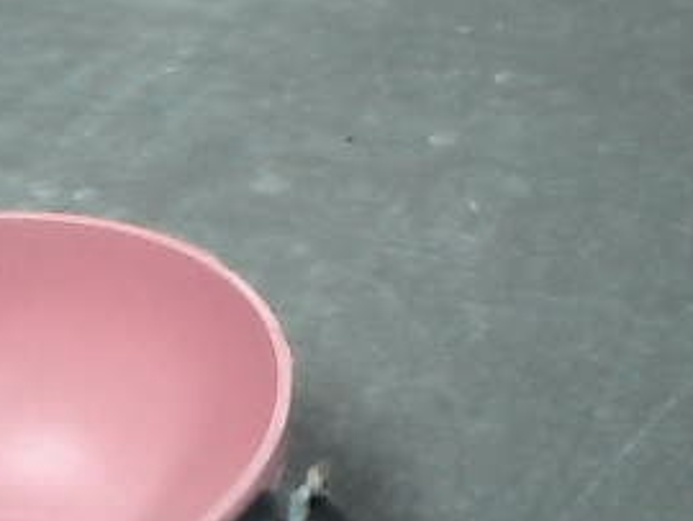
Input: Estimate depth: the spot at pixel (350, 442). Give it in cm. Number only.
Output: 34.3
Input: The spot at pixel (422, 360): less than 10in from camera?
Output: No.
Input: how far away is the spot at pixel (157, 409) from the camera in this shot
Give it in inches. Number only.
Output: 11.8
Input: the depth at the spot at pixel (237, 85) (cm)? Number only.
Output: 58.4
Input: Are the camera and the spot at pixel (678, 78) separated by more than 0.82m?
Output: No.
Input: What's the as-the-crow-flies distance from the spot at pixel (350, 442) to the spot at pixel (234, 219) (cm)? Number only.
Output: 14.4
